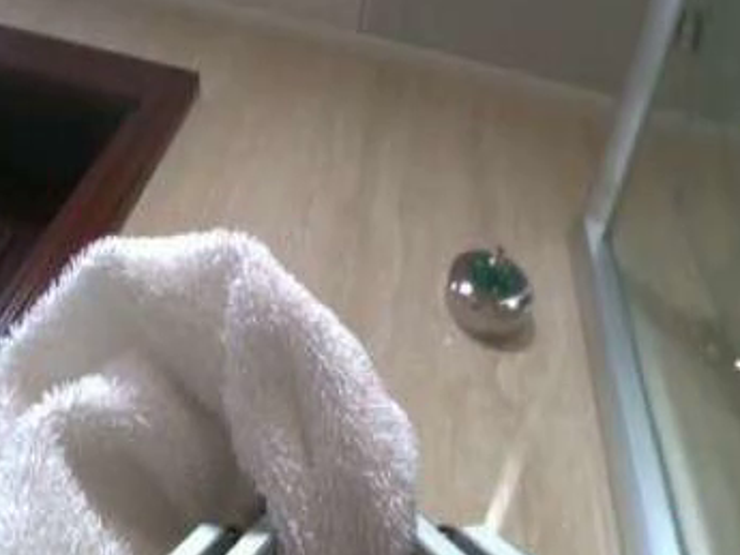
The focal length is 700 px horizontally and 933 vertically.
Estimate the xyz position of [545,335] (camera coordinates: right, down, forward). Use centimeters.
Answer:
(18.2, 4.6, 75.7)

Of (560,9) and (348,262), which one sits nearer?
(348,262)

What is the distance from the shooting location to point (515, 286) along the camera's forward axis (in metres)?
0.76

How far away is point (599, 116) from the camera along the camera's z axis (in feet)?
3.66

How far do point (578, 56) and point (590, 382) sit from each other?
52.9 centimetres

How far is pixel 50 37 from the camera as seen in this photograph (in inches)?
37.69

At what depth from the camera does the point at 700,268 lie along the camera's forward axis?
67.3 centimetres

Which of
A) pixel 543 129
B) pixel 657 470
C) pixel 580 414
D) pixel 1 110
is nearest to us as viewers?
pixel 657 470

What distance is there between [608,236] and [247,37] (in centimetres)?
60.4

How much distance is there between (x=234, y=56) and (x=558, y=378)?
621mm

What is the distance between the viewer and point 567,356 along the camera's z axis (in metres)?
0.74

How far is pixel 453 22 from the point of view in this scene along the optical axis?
111.3cm

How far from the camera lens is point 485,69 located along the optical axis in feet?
3.74

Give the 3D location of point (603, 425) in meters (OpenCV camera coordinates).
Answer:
(0.215, 0.103, 0.673)

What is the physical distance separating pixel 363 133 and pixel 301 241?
23.3 centimetres

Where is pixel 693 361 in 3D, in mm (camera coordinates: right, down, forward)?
(287, 56, 656)

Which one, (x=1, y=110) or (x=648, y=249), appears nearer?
(x=648, y=249)

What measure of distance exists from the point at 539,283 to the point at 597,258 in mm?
65

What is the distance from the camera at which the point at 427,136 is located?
1.00m

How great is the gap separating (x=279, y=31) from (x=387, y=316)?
0.55 m

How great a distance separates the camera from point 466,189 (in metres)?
0.92

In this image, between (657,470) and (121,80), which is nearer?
(657,470)

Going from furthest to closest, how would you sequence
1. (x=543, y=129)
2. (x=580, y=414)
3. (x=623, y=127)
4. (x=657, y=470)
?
(x=543, y=129) → (x=623, y=127) → (x=580, y=414) → (x=657, y=470)
